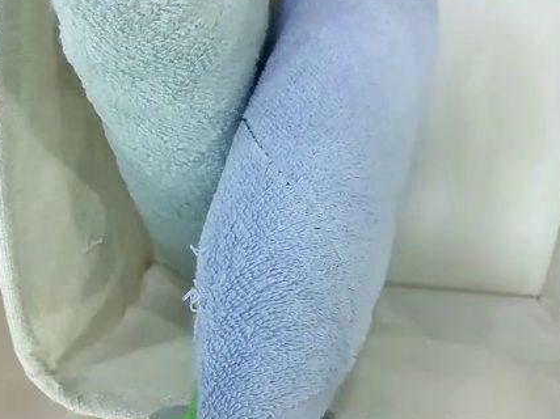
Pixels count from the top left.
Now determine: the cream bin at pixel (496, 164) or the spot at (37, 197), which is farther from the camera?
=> The cream bin at pixel (496, 164) is more distant.
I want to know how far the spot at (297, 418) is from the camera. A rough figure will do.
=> It's about 95 mm away.
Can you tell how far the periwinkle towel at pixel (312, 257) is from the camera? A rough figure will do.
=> It's about 105 mm away.
